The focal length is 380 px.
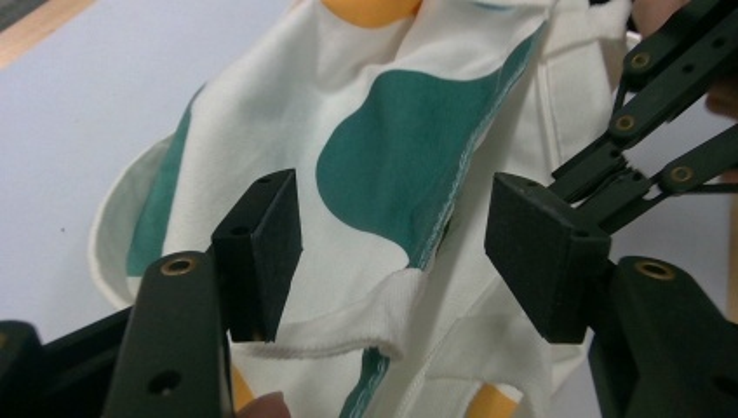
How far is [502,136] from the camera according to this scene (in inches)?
7.49

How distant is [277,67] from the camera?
0.683ft

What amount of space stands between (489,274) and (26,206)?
268mm

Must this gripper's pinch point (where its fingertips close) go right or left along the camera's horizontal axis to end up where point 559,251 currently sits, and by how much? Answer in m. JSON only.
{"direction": "right", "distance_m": 0.036}

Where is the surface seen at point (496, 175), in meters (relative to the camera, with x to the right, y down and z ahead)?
(0.037, -0.010, 0.110)

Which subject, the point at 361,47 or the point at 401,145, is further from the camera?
the point at 361,47

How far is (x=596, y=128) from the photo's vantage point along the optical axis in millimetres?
171

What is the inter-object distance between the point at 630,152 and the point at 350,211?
220mm

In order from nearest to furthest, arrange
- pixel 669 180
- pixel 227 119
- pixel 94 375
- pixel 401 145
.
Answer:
pixel 94 375 < pixel 669 180 < pixel 227 119 < pixel 401 145

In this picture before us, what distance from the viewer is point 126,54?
0.285 m

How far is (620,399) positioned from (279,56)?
0.206 meters

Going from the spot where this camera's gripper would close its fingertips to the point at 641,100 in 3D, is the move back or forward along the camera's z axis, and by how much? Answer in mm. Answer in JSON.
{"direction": "forward", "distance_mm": 23}

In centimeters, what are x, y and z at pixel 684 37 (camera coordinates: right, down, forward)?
(10.6, -5.8, 12.6)

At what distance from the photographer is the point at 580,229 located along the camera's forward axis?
0.258 ft

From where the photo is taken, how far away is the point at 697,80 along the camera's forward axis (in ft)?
0.405

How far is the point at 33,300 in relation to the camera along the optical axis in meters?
0.201

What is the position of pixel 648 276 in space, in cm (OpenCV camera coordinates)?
(5.2, 1.2, 7.0)

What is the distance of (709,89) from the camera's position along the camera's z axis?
0.441 feet

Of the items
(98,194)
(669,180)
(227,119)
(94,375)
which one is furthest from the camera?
(98,194)

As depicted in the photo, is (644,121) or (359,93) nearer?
(644,121)

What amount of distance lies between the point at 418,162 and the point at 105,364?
157 mm

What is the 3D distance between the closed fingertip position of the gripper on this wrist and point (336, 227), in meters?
0.105

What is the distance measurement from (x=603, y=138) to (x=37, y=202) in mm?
301

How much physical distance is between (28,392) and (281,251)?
5.0cm

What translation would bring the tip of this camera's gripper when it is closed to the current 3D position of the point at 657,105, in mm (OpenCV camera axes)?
(93, -31, 20)

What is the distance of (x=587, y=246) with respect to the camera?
0.251 ft

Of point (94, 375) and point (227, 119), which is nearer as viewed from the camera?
point (94, 375)
